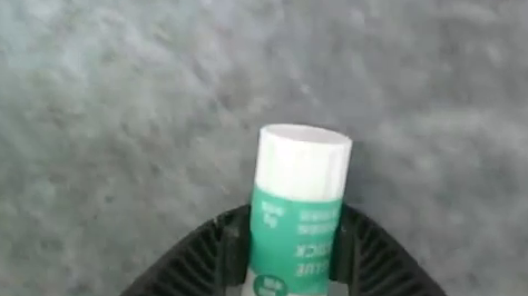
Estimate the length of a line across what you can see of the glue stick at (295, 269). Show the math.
Real size ≈ 1.9 cm
Edge pixels: (249, 264), (328, 274)
Size in the image = √((328 − 249)² + (274 − 264)²) = 80 px
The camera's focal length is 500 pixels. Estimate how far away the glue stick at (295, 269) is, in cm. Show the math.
Distance from the camera = focal length × real size ÷ size in the image = 500 × 1.9 ÷ 80 = 11.9 cm
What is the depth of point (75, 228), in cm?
12.6
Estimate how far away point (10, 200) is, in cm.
12.4
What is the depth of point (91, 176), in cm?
11.9
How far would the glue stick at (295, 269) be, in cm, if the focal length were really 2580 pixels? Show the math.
Distance from the camera = focal length × real size ÷ size in the image = 2580 × 1.9 ÷ 80 = 61.3 cm
